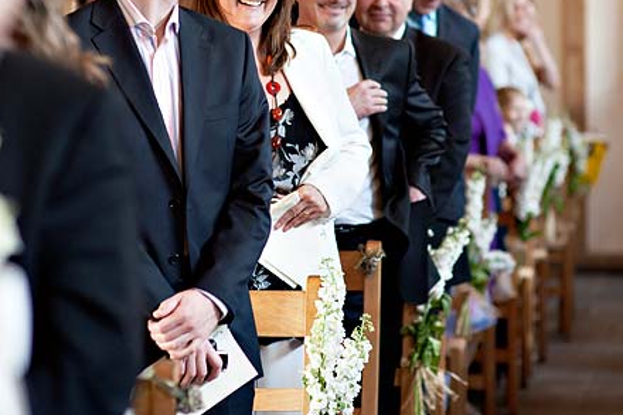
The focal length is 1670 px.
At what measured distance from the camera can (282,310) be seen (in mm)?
3681

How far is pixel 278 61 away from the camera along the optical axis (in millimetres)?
4213

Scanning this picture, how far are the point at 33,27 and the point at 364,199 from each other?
9.08 feet

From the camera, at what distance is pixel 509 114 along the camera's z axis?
7536 millimetres

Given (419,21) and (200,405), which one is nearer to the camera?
(200,405)

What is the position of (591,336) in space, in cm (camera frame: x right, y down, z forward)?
(154, 71, 935)

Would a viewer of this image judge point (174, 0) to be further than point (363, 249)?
No

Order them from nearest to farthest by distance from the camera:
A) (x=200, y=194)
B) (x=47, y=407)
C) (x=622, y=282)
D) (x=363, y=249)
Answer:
(x=47, y=407) → (x=200, y=194) → (x=363, y=249) → (x=622, y=282)

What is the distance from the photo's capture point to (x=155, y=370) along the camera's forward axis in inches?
91.8

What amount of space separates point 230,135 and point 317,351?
1.96 feet

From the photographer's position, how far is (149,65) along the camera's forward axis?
3.46 m

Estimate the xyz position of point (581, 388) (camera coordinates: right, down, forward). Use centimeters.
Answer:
(126, 84, 791)

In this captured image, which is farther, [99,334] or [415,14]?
[415,14]

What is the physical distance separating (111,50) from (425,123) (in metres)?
1.94

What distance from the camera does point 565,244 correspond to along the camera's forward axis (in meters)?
9.16

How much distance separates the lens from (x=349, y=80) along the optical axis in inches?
195

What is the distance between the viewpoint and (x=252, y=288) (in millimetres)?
4138

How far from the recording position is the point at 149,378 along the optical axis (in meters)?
2.25

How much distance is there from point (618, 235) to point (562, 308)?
2.59 metres

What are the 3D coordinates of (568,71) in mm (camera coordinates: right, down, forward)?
(1765, -935, 11537)

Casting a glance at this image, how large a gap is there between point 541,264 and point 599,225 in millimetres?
3123

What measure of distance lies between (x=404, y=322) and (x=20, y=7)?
123 inches

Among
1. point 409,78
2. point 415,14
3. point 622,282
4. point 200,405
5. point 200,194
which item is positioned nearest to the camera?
point 200,405
